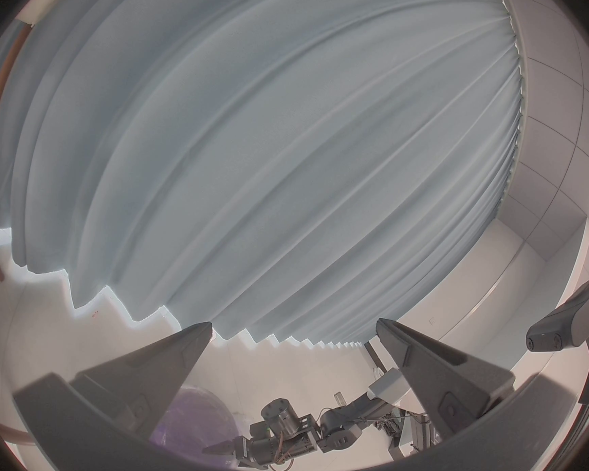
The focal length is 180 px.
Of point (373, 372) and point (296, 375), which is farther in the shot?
point (373, 372)

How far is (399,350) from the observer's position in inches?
2.55

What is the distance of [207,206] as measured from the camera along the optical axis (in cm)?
34.7

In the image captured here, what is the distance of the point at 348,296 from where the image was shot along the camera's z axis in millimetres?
862

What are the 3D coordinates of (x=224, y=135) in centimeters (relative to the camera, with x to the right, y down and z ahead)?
(-13.9, -20.3, 31.2)

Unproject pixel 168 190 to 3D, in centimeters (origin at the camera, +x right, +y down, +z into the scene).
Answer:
(-29.7, -10.7, 35.4)

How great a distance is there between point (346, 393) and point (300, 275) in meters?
1.254

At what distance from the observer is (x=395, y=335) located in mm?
67

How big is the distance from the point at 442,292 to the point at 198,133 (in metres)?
2.916

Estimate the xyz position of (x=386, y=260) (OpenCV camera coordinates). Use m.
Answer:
(0.456, 0.120, 0.809)

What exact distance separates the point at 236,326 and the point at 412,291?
61.62 inches

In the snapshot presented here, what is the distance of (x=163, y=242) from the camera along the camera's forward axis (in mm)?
378

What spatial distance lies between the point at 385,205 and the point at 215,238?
52.4 centimetres

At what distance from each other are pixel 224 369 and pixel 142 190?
717 mm

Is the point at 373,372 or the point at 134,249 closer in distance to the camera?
the point at 134,249

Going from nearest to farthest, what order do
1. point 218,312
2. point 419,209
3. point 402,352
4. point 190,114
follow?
1. point 402,352
2. point 190,114
3. point 218,312
4. point 419,209

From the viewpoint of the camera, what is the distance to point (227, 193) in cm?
33.6

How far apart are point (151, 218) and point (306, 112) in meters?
0.438

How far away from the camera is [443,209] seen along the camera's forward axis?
29.74 inches

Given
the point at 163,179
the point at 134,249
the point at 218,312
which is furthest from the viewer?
the point at 218,312

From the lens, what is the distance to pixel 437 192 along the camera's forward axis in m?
0.609

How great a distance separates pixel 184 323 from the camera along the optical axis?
1.801ft

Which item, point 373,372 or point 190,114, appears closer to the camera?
point 190,114
